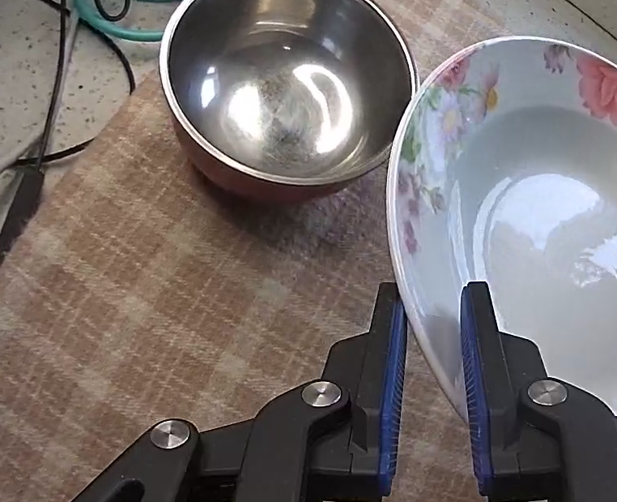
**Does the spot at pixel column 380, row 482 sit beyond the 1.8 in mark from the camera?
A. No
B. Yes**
B

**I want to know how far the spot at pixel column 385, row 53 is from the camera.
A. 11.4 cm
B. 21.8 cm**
B

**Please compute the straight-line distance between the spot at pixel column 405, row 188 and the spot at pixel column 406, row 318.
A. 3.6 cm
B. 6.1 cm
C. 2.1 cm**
A

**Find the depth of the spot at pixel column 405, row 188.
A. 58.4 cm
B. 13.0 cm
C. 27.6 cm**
B

